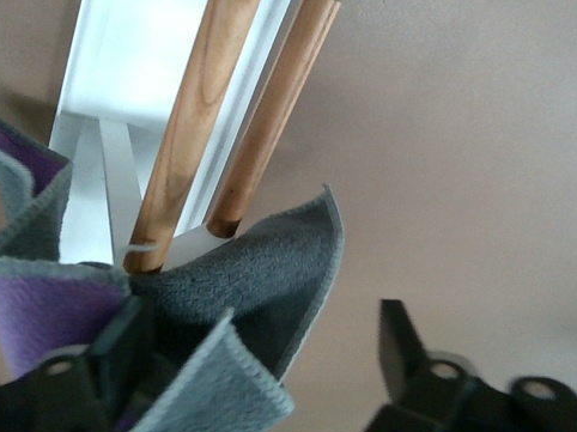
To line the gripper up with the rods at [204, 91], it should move two centimetres left and eight centimetres up.
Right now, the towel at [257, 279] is four centimetres from the gripper tips.
